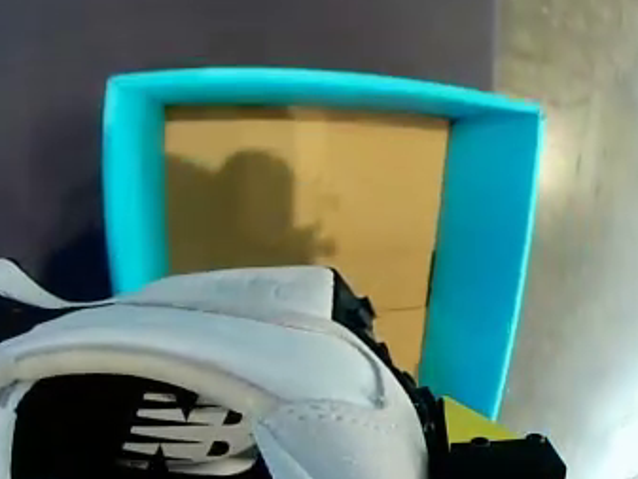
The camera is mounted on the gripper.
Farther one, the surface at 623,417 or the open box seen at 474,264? surface at 623,417
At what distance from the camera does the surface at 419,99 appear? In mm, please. 268
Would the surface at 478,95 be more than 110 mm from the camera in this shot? yes
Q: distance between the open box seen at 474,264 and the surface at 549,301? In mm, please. 1392
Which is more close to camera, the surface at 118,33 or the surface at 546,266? surface at 118,33
